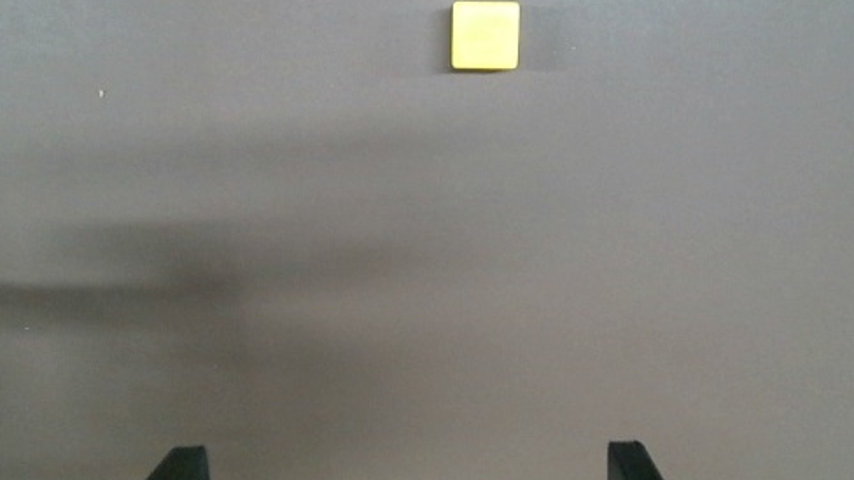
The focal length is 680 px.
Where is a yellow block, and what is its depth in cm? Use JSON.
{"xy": [487, 25], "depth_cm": 51.9}
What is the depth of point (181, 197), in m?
0.60
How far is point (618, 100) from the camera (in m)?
0.57
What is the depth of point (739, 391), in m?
0.64
